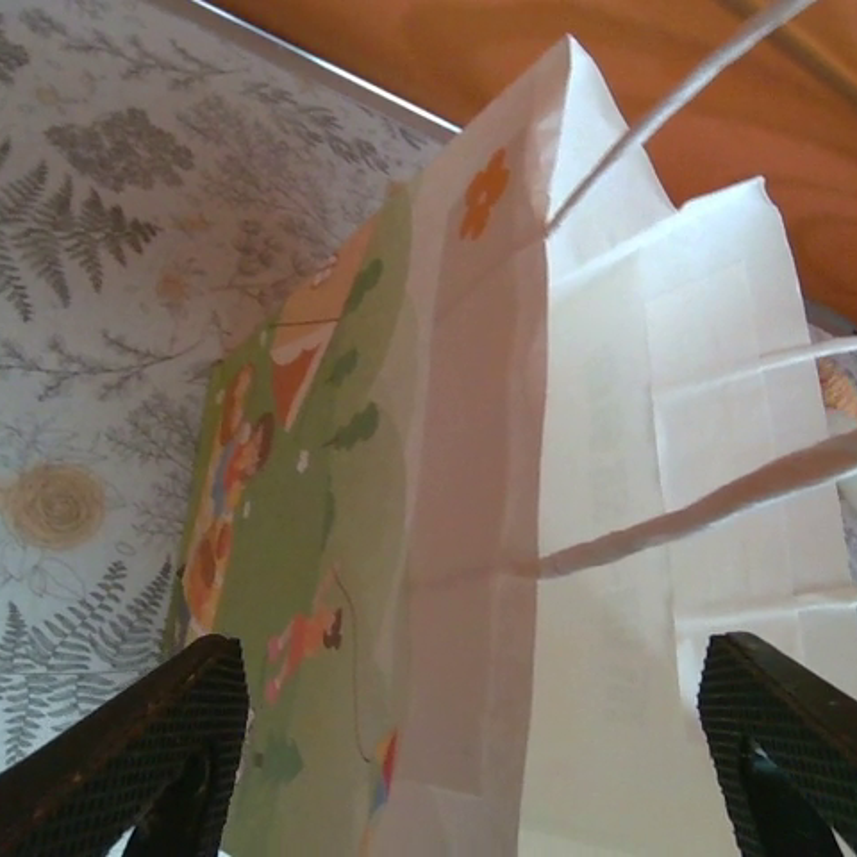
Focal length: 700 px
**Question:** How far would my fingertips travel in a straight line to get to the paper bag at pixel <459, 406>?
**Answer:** About 8.0 centimetres from the paper bag at pixel <459, 406>.

